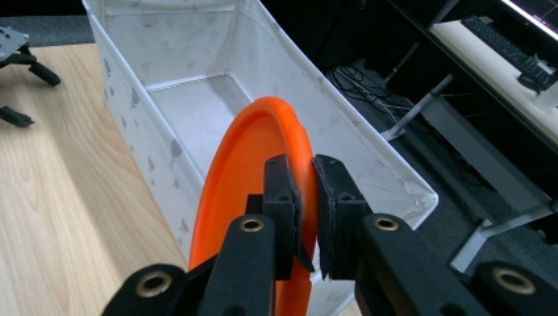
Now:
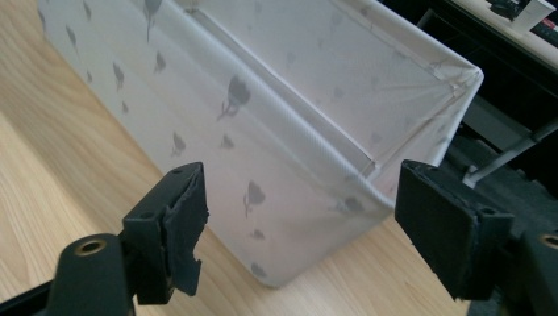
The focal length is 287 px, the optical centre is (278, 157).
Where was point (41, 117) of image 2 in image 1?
[93, 175]
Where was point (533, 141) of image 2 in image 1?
[551, 210]
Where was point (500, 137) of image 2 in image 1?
[518, 198]
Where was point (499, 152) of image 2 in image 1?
[516, 212]
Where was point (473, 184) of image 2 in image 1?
[483, 239]
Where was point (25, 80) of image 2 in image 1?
[86, 142]
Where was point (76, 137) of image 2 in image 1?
[115, 195]
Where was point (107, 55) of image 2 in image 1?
[145, 149]
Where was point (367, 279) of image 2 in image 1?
out of view
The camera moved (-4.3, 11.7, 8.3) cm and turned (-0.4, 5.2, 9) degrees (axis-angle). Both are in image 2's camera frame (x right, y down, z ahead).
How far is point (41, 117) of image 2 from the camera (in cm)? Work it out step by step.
Match in image 1: (93, 175)
Lens distortion: small
Corrected for the turn = (93, 175) rotated by (0.4, -5.2, -9) degrees = (59, 207)
Parallax in y = 207 − 117 = 90 px
Pixels from centre = 207 − 157 = 50 px
Depth = (focal length × move down − pixels from centre × move ahead) / parallax = (287 × 11.7 − 50 × 8.3) / 90 = (3357.9 − 415) / 90 = 2942.9 / 90 = 32.7 cm
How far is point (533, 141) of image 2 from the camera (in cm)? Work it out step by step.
Match in image 1: (551, 210)
Lens distortion: small
Corrected for the turn = (551, 210) rotated by (0.4, -5.2, -9) degrees = (509, 166)
Parallax in y = 166 − 141 = 25 px
Pixels from centre = 166 − 157 = 9 px
Depth = (focal length × move down − pixels from centre × move ahead) / parallax = (287 × 11.7 − 9 × 8.3) / 25 = (3357.9 − 74.7) / 25 = 3283.2 / 25 = 131.3 cm
